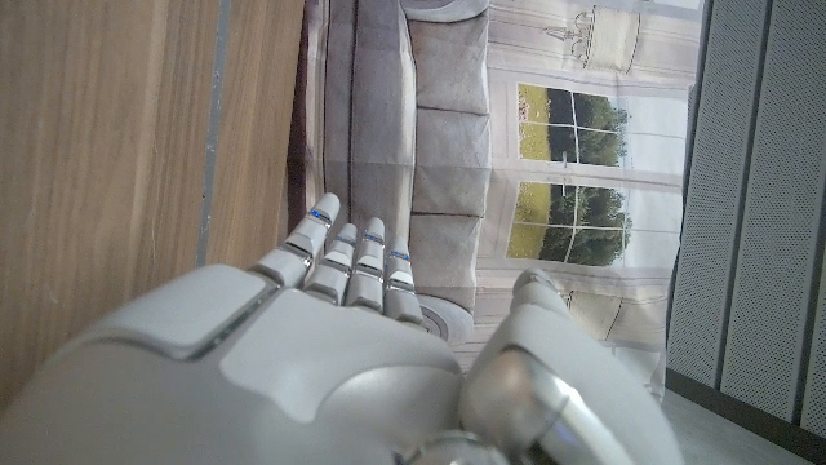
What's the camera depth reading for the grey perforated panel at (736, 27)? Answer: Its depth is about 113.5 centimetres.
